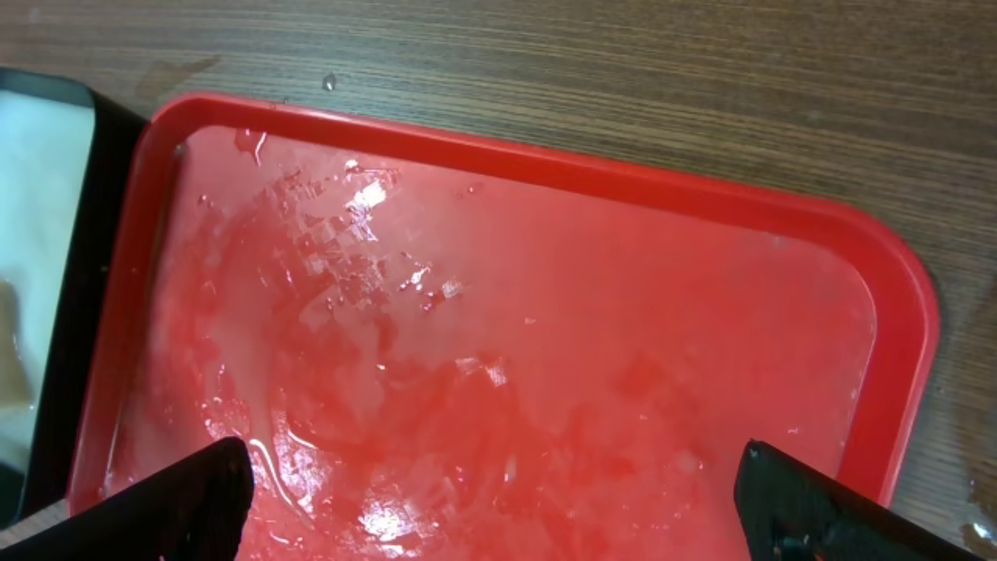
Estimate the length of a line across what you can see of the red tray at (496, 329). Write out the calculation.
Actual span ≈ 40.3 cm
Edge pixels: (106, 303), (907, 440)
Apparent span = √((907 − 106)² + (440 − 303)²) = 813 px
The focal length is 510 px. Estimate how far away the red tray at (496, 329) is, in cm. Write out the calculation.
Depth = focal length × actual span ÷ apparent span = 510 × 40.3 ÷ 813 = 25.3 cm
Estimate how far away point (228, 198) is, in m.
0.295
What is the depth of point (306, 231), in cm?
27.9
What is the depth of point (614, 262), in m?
0.231
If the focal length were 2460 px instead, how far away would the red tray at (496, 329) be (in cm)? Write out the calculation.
Depth = focal length × actual span ÷ apparent span = 2460 × 40.3 ÷ 813 = 121.9 cm
